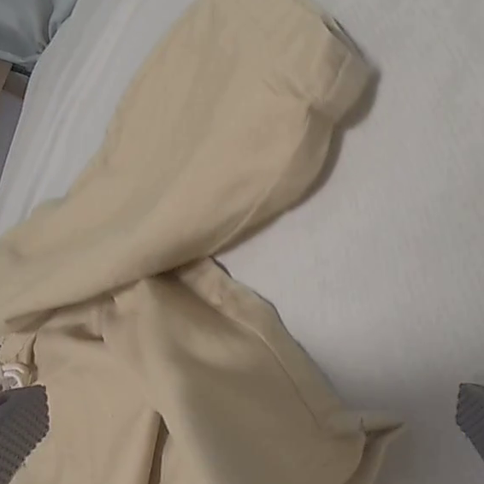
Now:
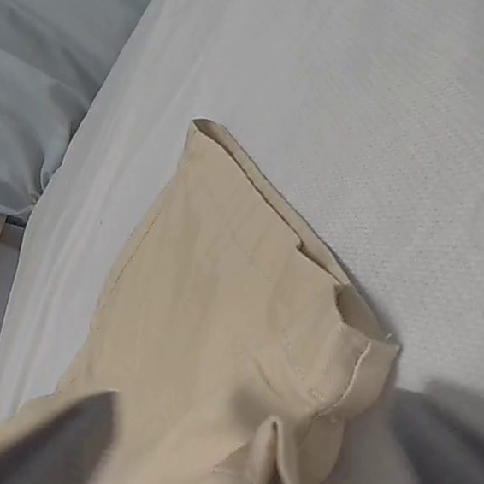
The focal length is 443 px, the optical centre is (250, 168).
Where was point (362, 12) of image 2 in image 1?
out of view
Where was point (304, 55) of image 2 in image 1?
out of view
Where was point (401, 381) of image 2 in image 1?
[379, 100]
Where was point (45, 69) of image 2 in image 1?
out of view
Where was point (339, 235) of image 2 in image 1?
[345, 11]
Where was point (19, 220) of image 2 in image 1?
[24, 68]
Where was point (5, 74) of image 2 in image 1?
out of view
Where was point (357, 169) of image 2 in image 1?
out of view
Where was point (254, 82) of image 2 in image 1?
out of view
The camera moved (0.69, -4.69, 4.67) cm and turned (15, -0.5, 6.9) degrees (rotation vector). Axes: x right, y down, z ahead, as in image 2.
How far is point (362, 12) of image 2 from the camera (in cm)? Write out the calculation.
Match in image 1: out of view, so can't triangulate
Depth ≈ 19.8 cm
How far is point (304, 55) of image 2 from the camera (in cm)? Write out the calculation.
Match in image 1: out of view, so can't triangulate
Depth ≈ 23.0 cm
